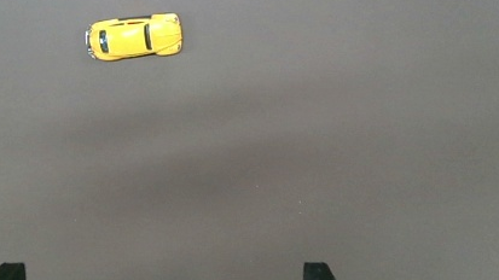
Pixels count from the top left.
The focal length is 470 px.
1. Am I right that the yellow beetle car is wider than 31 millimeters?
yes
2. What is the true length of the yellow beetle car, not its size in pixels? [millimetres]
I'd guess 111 millimeters.
